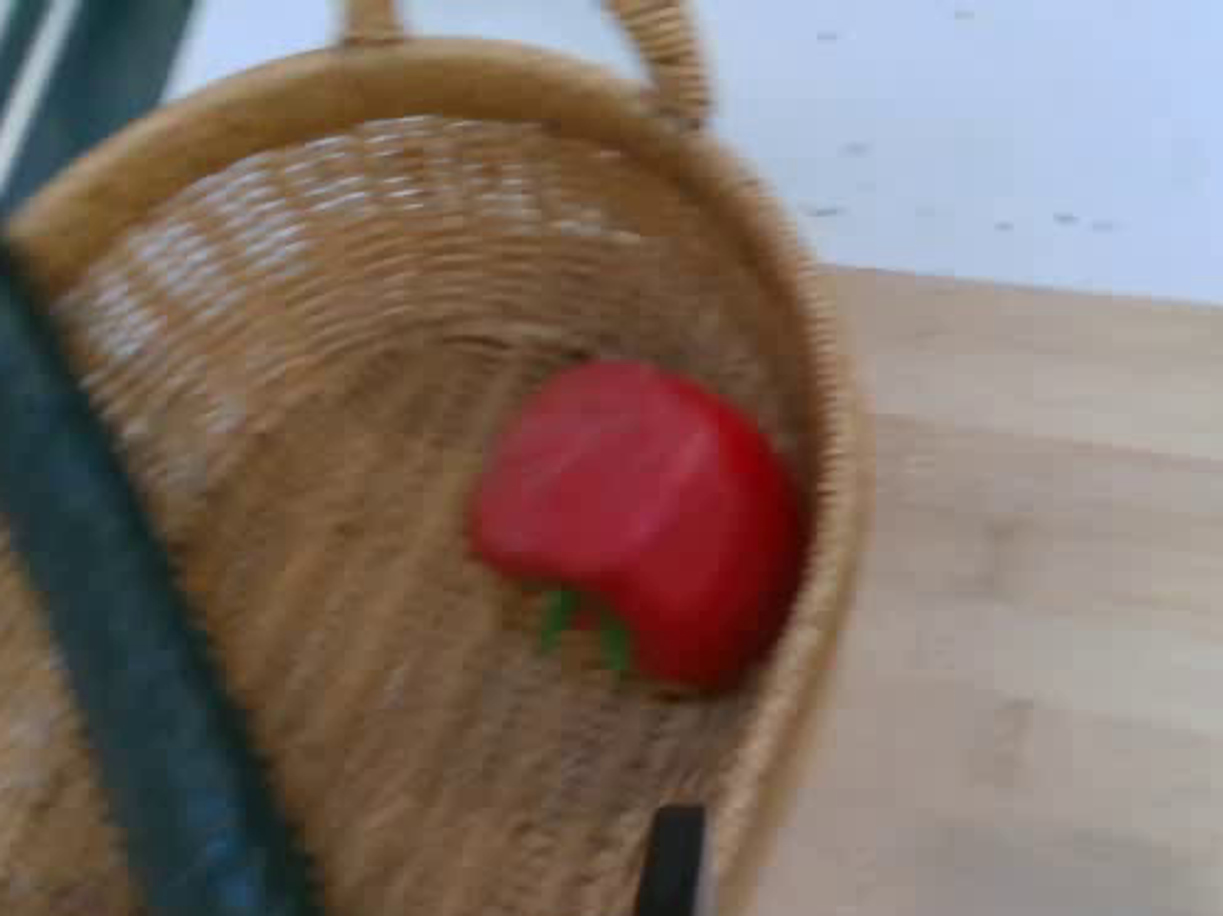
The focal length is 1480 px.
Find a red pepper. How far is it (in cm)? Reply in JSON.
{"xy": [633, 518], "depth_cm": 32.8}
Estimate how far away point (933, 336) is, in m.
0.41
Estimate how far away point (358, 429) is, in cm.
43.4
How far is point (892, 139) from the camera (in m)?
0.44
